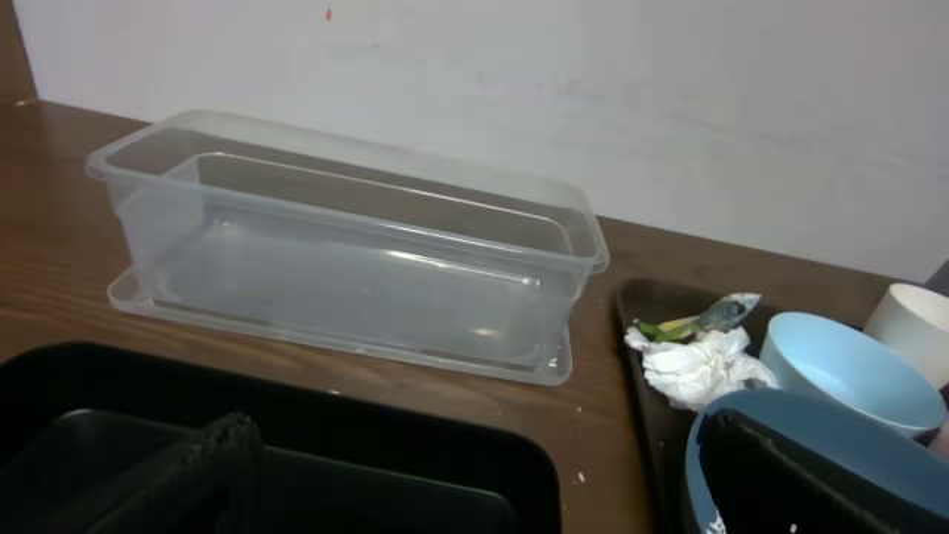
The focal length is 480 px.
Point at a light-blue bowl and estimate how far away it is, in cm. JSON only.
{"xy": [832, 364], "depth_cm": 39.7}
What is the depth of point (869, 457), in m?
0.298
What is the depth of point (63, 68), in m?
0.574
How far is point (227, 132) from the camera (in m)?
0.388
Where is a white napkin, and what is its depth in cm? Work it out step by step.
Position in the image: (697, 371)
Endpoints: (644, 369), (767, 367)
Size in pixels = √((767 - 644)² + (369 - 367)²) = 123 px
Physical size ≈ 9.5 cm
Depth = focal length · physical size / size in pixels = 480 · 9.5 / 123 = 37.1 cm
